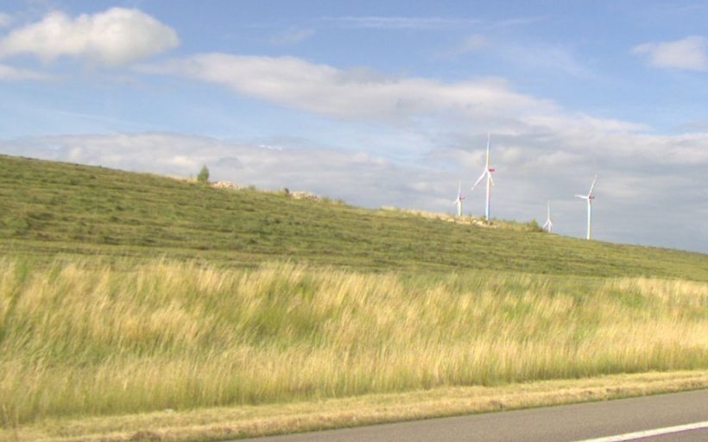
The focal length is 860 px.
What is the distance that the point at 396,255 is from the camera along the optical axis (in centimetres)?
4994

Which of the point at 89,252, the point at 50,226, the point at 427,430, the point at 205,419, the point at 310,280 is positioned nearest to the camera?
the point at 427,430

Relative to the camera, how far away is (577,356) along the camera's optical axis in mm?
19598

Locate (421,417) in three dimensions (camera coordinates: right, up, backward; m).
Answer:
(0.95, -2.62, -11.69)

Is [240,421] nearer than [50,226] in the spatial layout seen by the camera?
Yes

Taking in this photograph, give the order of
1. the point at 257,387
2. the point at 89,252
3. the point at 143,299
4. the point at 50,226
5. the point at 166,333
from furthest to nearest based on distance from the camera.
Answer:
the point at 50,226 > the point at 89,252 > the point at 143,299 > the point at 166,333 > the point at 257,387

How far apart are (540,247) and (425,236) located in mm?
14399

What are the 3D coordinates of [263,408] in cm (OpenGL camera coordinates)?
(-133, -269, -1260)

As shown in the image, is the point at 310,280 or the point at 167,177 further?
the point at 167,177

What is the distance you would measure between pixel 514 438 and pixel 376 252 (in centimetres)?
3980

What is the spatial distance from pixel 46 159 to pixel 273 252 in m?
42.1

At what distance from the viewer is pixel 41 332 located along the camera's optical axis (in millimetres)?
19398

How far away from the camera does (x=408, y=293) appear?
31137 mm

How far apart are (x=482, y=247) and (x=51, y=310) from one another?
49939 mm

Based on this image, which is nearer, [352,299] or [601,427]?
[601,427]

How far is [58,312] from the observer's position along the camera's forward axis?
64.9 ft

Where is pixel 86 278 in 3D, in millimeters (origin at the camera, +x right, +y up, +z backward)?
(-7468, -1568, -24194)

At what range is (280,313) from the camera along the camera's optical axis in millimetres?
24286

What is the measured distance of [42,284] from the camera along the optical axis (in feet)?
70.6

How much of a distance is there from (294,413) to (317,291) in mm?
17701

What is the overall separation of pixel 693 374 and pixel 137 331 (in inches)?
518

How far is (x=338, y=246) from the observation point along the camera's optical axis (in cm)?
4954

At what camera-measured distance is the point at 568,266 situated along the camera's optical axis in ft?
214
